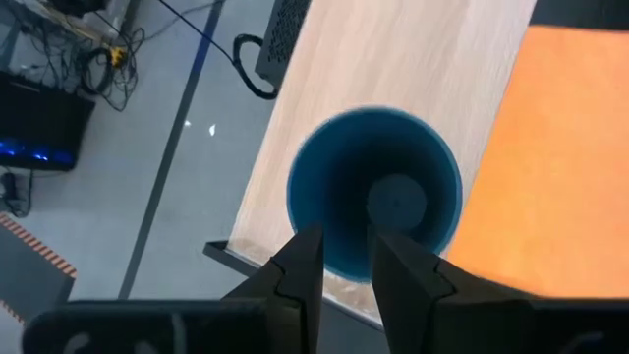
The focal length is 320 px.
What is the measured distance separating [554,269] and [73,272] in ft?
7.33

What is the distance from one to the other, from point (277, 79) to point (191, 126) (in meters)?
0.91

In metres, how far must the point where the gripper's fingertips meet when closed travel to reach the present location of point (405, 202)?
0.17

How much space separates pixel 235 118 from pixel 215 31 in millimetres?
495

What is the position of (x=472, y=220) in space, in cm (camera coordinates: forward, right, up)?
(37.0, 18.1, -4.7)

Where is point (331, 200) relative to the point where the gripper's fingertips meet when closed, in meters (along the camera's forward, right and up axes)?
(0.100, -0.001, 0.006)

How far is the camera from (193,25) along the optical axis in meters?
1.69

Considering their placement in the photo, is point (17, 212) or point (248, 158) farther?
point (17, 212)

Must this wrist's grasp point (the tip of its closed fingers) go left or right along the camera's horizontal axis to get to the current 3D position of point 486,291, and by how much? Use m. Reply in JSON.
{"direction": "right", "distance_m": 0.022}

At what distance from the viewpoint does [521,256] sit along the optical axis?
1.144 ft

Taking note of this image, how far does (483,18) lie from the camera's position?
10.39 inches

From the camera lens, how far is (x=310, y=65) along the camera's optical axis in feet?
1.03

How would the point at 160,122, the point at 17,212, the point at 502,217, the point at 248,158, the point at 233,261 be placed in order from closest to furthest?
1. the point at 233,261
2. the point at 502,217
3. the point at 248,158
4. the point at 160,122
5. the point at 17,212

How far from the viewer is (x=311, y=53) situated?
12.46 inches

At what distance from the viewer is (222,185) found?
148.5 cm

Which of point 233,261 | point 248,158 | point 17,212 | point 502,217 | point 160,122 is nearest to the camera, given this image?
point 233,261

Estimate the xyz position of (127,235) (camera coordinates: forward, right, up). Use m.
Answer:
(1.669, -1.003, -0.291)

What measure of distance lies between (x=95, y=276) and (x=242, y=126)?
3.879ft

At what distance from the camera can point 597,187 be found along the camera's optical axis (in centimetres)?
33.3

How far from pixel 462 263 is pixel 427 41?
247 mm

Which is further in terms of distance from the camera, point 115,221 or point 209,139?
point 115,221

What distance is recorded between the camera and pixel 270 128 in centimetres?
32.3

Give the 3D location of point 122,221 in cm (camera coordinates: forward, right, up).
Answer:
(169.1, -104.3, -22.1)

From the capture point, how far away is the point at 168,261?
1553 mm

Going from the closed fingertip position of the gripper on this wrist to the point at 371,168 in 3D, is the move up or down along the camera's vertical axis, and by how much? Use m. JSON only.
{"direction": "up", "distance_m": 0.028}

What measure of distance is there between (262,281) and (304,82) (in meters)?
0.28

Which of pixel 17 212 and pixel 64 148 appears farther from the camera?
pixel 17 212
